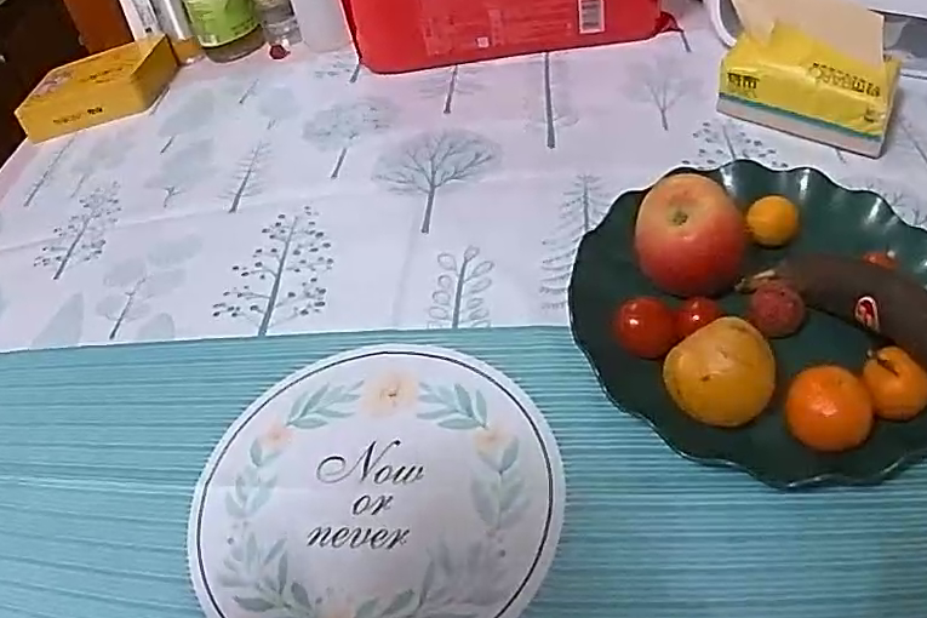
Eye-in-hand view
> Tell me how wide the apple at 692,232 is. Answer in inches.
2.5 in.
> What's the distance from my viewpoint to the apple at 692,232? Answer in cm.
38.4 cm.
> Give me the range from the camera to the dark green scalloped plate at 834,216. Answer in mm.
433 mm.
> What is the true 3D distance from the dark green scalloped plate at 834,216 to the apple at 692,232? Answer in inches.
5.0 in.
